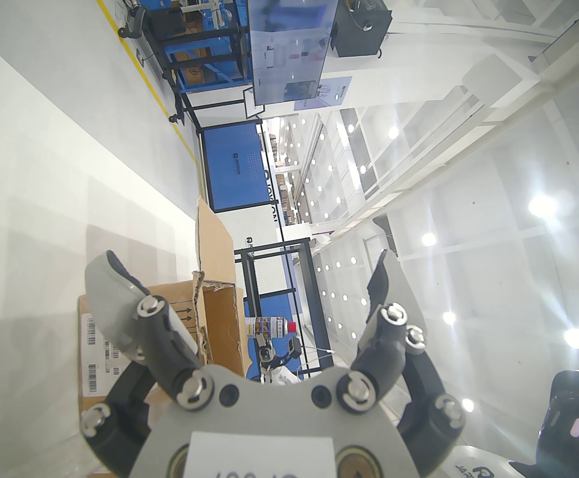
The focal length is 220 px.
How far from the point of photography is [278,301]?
329.1cm

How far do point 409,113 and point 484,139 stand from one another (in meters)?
1.991

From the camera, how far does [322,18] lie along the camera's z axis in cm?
186.7

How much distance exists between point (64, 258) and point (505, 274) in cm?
591.5

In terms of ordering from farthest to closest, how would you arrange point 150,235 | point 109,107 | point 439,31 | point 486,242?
point 486,242 → point 439,31 → point 109,107 → point 150,235

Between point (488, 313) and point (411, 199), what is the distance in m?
2.959

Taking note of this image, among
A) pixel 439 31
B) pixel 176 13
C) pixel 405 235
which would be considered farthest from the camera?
pixel 405 235

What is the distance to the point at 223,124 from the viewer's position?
3.759 metres

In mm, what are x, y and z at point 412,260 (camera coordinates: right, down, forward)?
(3354, 419, 5259)

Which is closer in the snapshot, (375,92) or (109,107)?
(109,107)

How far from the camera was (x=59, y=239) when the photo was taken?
254 millimetres

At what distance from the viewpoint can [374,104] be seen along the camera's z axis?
387.9 centimetres

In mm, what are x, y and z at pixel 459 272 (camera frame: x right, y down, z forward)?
(3980, 634, 4538)

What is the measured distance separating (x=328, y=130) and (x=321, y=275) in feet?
13.106

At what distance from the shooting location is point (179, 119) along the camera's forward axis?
258.9 cm

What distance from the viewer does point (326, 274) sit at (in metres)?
6.550

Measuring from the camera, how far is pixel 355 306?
597.3 cm

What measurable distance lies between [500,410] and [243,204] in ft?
20.735

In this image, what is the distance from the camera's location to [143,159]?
176.3 centimetres

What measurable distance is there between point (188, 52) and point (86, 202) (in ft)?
10.367

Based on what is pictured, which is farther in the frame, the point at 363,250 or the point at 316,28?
the point at 363,250

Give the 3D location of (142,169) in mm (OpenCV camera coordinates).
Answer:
(-1085, -594, 1709)

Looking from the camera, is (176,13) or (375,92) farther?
(375,92)
